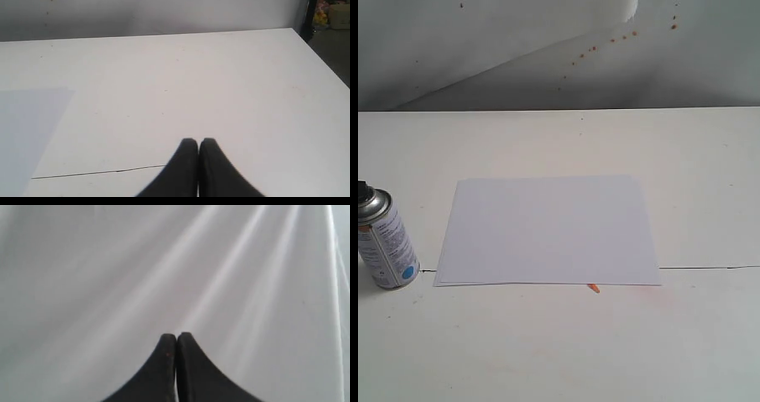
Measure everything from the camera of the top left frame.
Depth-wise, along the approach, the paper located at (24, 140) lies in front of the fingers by 25.0 centimeters.
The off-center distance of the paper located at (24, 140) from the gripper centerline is 22.0 centimeters to the left.
